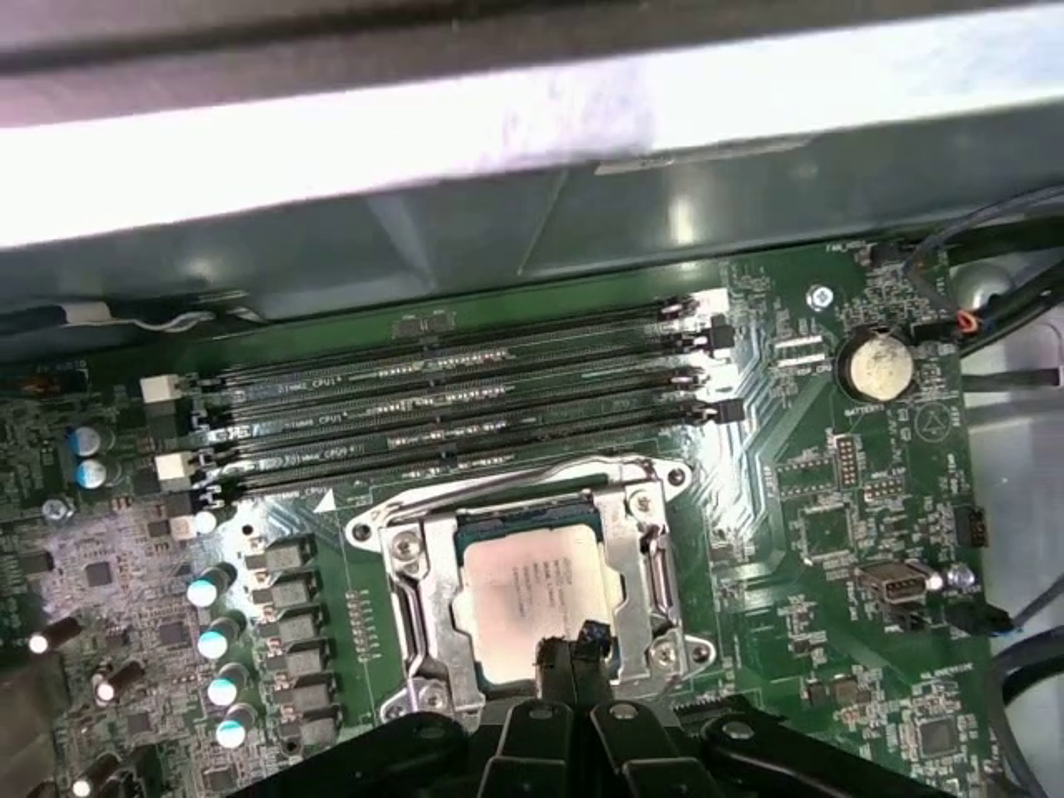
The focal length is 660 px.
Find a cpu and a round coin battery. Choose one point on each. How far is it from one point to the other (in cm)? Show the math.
Cpu: at (527, 591), depth ≈ 19.1 cm
Round coin battery: at (870, 364), depth ≈ 19.8 cm
Gap across the image ≈ 12.3 cm
Depth gap = 19.8 - 19.1 = 0.7 cm
Total distance = √(gap across the image² + depth gap²) = √(12.3² + 0.7²) = 12.3 cm
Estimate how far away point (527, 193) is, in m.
0.095
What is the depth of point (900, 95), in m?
0.045
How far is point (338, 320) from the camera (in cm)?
18.9
